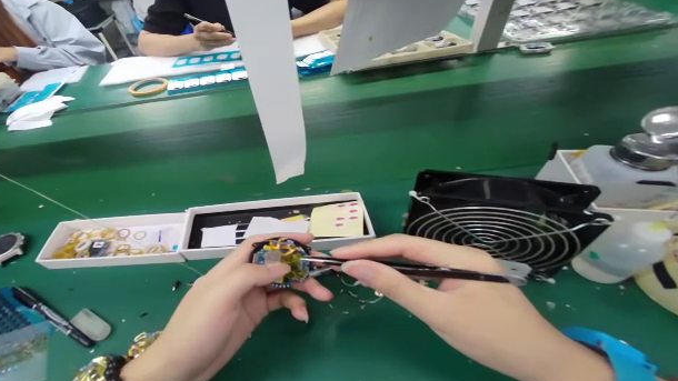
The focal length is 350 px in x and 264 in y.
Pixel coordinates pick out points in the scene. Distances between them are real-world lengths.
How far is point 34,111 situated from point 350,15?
2.368ft

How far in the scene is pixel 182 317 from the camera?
0.724ft

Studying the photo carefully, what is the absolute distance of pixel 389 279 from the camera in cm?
23.1

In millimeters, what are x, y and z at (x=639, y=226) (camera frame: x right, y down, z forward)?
(210, 33, 316)

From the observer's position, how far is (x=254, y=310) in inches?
10.79

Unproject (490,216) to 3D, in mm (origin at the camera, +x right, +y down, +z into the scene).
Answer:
(107, 24, 297)

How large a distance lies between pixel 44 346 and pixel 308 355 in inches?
10.07

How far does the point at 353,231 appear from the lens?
0.380m

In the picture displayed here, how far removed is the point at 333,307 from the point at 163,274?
18.3 cm

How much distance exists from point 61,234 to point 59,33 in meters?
0.942

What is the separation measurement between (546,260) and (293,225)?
0.226 metres

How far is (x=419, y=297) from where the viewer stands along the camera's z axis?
23.0 centimetres

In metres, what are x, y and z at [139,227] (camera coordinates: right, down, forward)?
(-0.253, 0.064, 0.400)

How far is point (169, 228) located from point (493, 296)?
0.342m

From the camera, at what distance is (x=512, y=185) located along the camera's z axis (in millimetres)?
306

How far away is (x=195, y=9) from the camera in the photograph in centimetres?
83.9

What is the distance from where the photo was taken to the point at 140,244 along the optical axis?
0.383 meters

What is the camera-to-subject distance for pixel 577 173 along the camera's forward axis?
387mm
